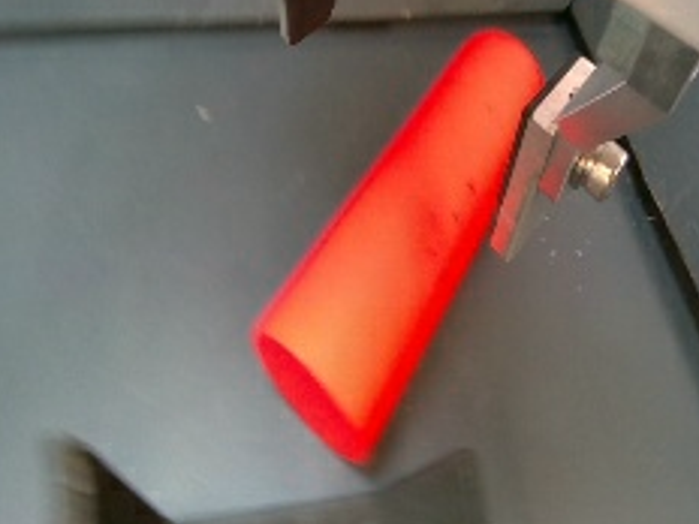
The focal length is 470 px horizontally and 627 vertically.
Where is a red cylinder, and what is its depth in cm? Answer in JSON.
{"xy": [341, 338], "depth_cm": 14.9}
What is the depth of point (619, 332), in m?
0.205
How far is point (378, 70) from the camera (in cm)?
28.0
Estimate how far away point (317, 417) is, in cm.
16.8
